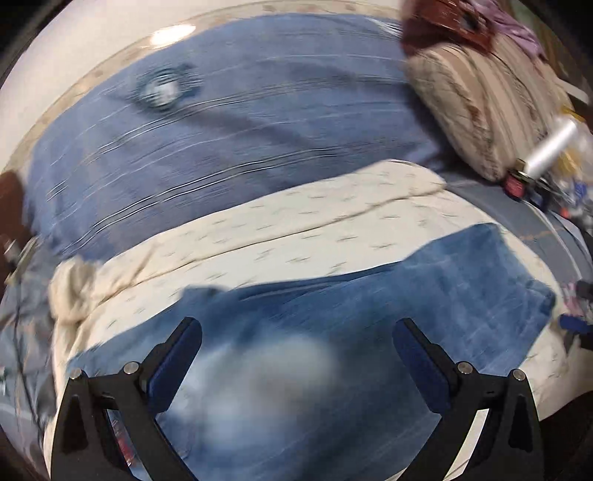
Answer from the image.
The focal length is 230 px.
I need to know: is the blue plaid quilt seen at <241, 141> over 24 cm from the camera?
yes
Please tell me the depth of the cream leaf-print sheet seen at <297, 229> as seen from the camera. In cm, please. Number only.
33.0
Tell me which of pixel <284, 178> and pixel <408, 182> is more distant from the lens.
pixel <284, 178>
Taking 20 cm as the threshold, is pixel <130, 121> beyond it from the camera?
yes
